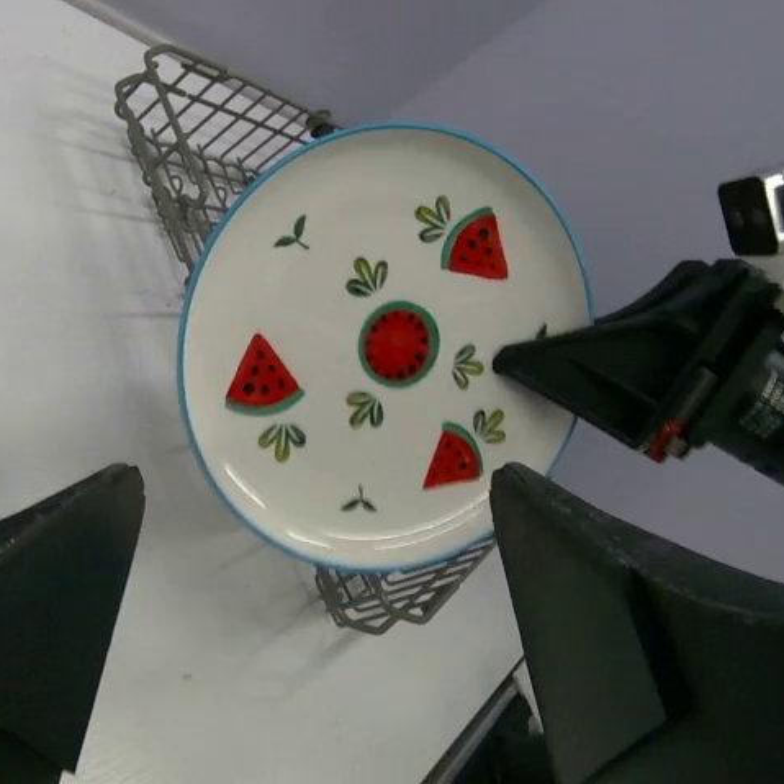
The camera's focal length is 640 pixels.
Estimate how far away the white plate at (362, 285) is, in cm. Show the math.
Actual size ≈ 21.0 cm
Edges: (347, 568), (416, 126)
Size in pixels = √((416 − 347)² + (568 − 126)²) = 447 px
Depth = focal length × actual size / size in pixels = 640 × 21.0 / 447 = 30.1 cm
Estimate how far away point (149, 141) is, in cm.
53.4
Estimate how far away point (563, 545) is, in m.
0.101
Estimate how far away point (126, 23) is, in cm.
60.3
